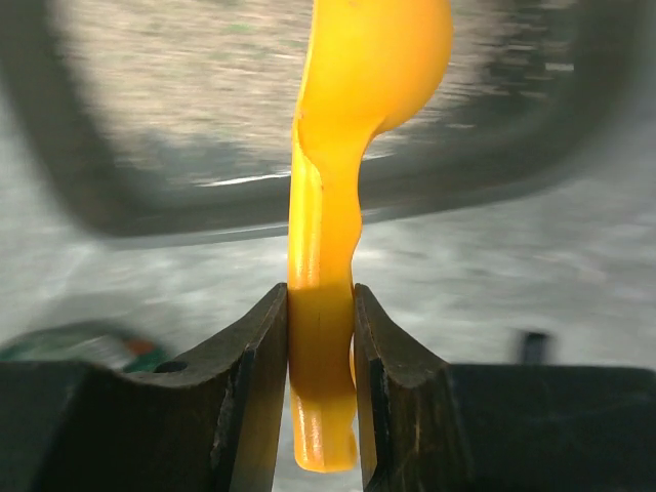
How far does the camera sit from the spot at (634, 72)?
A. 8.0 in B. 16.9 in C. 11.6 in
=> A.
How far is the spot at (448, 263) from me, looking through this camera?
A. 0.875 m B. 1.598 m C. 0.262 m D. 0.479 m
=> C.
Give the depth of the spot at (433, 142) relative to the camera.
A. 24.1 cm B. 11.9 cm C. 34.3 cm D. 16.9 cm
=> A.
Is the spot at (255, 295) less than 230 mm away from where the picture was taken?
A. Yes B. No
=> B.
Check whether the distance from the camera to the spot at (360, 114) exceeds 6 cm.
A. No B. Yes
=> B.
